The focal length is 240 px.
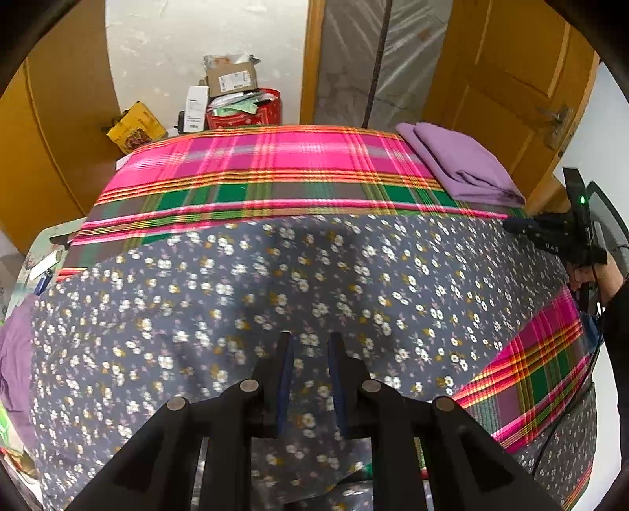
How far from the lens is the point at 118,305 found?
0.165 m

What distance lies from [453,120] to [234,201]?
1.316 metres

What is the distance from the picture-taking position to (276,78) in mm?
808

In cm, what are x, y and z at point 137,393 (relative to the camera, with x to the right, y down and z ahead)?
(-13.3, 9.0, 13.1)

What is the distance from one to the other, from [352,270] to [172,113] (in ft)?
4.053

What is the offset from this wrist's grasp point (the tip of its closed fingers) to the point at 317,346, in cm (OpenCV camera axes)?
(0.4, 1.7, 3.7)

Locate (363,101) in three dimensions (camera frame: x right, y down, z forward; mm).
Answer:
(313, -1061, 1173)

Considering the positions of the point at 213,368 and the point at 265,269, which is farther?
the point at 265,269

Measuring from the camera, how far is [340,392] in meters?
0.078

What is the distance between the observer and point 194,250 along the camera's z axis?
198mm

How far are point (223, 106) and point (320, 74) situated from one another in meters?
0.660

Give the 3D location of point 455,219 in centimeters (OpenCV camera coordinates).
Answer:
(17.7, -6.8, 25.5)

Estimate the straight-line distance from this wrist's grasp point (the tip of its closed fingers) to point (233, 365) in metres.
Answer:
0.066

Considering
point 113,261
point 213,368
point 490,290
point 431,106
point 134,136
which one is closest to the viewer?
point 213,368

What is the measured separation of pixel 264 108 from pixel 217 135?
583 millimetres

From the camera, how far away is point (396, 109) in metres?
1.208

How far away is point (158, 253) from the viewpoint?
0.622 feet

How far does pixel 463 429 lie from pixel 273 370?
0.071 meters

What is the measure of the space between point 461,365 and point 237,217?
0.250m

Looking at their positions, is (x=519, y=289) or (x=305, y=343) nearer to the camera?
(x=305, y=343)

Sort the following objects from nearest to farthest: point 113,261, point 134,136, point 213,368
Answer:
point 213,368
point 113,261
point 134,136

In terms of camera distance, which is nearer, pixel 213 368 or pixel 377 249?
pixel 213 368

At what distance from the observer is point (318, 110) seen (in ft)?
3.976

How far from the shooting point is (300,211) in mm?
243

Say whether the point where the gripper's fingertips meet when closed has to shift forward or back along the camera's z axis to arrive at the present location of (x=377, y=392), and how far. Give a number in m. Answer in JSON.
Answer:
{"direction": "back", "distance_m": 0.058}

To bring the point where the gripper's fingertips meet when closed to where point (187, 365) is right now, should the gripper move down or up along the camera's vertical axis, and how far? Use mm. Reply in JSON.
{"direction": "down", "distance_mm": 31}

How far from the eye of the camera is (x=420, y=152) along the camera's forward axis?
0.334m
